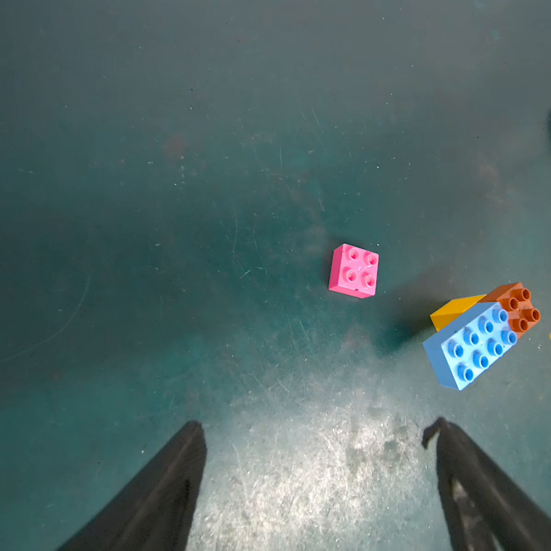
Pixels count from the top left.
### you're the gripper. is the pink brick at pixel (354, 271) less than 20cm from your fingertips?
Yes

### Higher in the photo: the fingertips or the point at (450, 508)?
The fingertips

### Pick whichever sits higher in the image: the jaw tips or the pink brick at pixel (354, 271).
The pink brick at pixel (354, 271)

